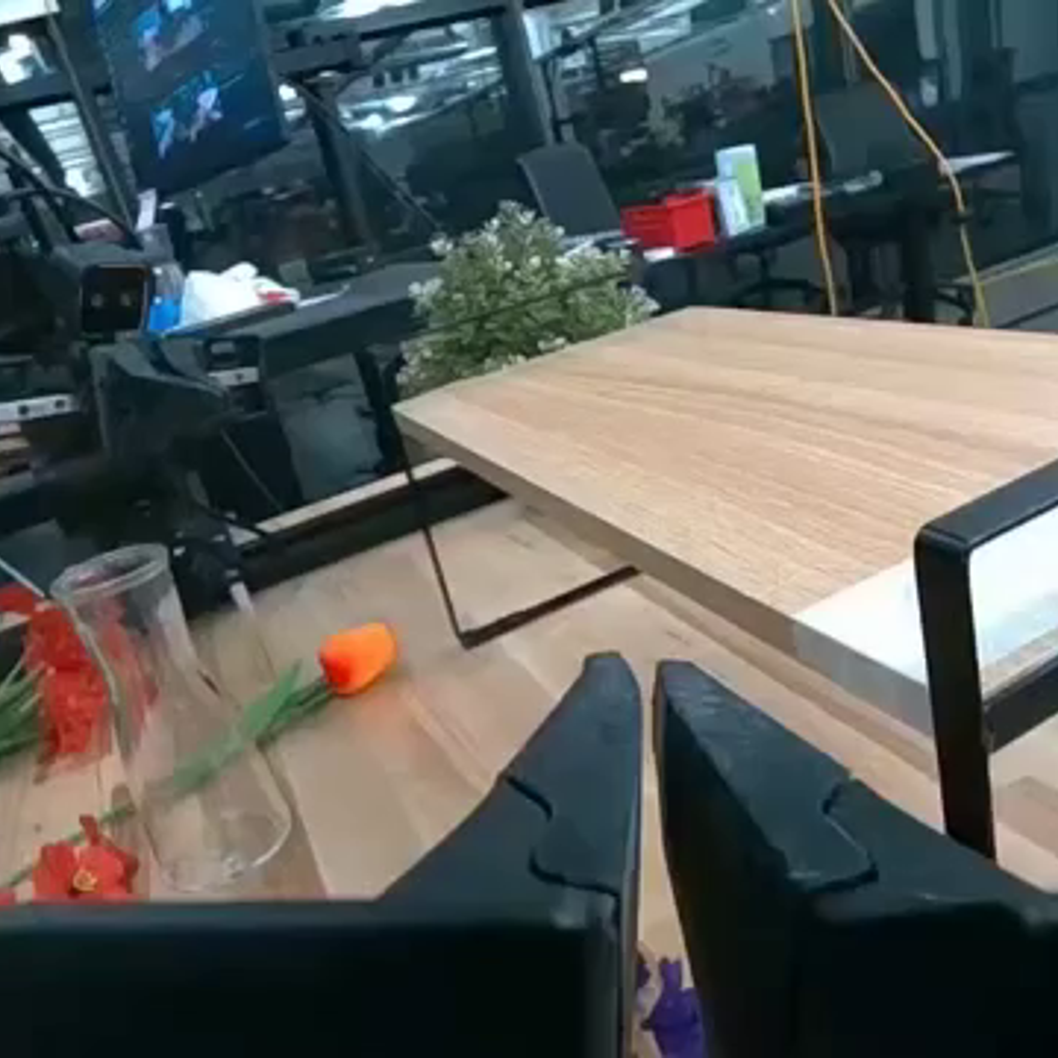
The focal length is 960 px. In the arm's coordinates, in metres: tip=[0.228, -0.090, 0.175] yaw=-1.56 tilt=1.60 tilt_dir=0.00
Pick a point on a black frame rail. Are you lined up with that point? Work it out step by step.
Black frame rail: pixel (983, 721)
Where the gripper would land, going straight down: below the picture
Offset right in the picture ≈ 0.052 m
Offset up in the picture ≈ 0.049 m
Picture right, in the arm's axes = (cos(yaw), sin(yaw)) = (cos(-1.56), sin(-1.56)) = (0.011, -1.000)
Picture up, in the arm's axes = (-sin(yaw), cos(yaw)) = (1.000, 0.011)
Move = offset right * picture right + offset up * picture up = 0.052 * (0.011, -1.000) + 0.049 * (1.000, 0.011) = (0.050, -0.051) m
Target = tip + move = (0.228, -0.090) + (0.050, -0.051) = (0.278, -0.141) m
Distance to move = sqrt(0.050^2 + (-0.051)^2) = 0.071 m
Lined up (within 0.02 m)? 0.071 >= 0.02, so no
